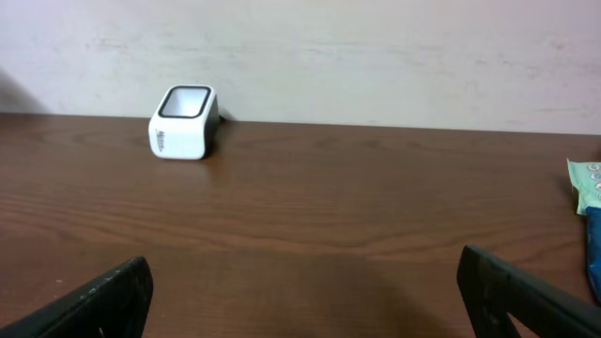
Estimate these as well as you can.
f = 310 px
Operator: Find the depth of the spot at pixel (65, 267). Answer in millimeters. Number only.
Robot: 301
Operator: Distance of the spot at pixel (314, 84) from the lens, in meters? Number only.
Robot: 0.576
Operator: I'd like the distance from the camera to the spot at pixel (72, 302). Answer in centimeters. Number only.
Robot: 6.4
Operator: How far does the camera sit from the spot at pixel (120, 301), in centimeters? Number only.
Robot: 7.7
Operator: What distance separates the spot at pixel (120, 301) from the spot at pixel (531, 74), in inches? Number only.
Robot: 26.8
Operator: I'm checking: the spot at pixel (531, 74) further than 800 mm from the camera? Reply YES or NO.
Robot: NO
